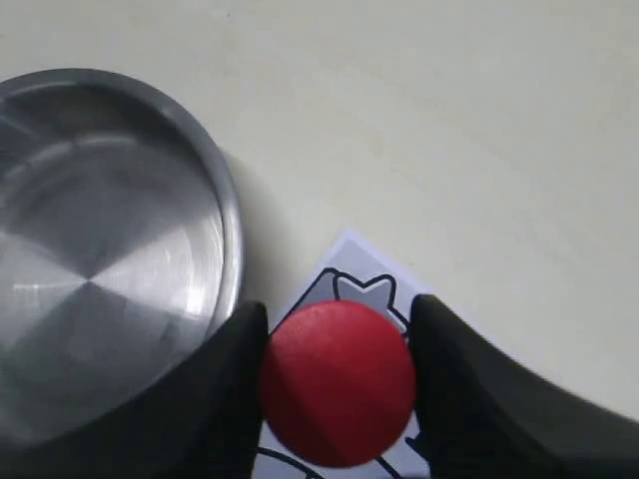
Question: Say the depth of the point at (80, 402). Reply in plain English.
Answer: Seen from the camera, the point at (80, 402) lies at a depth of 22.1 cm.

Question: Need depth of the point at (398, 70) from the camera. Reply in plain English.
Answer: The point at (398, 70) lies at roughly 24.3 cm from the camera.

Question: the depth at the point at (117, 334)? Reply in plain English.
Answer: Along the camera's viewing axis, the point at (117, 334) is 22.7 cm out.

